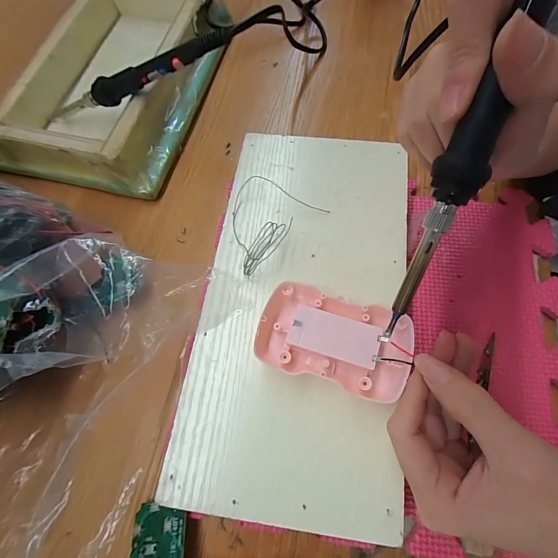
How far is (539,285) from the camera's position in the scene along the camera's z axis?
231mm

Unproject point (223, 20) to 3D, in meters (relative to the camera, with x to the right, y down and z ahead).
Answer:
(-0.064, -0.303, 0.376)

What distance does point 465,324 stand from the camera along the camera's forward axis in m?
0.224

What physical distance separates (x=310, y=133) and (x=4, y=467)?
1.229 feet

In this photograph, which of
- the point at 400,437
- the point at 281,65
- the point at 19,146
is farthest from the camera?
the point at 281,65

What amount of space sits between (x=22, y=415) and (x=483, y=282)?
369 mm

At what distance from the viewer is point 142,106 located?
296 millimetres

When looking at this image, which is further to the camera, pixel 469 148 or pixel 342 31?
pixel 342 31

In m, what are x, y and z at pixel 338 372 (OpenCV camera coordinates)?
(0.037, 0.057, 0.175)

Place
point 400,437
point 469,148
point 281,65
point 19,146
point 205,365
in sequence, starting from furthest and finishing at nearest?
point 281,65 > point 19,146 > point 205,365 > point 400,437 > point 469,148

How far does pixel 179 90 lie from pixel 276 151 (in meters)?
0.153

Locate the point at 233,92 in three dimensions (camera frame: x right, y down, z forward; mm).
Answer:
(-49, -206, 348)

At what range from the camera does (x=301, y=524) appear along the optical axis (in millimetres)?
150

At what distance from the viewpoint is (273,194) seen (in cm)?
23.3

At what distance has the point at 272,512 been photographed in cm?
15.4

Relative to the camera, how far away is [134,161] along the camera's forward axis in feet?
0.936

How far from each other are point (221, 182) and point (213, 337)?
0.173 m

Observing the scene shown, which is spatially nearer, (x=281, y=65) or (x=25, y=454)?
(x=25, y=454)

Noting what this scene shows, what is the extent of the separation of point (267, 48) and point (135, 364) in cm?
37.6

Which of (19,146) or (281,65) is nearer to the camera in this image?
(19,146)

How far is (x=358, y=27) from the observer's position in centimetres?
37.5

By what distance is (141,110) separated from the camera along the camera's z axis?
295 mm
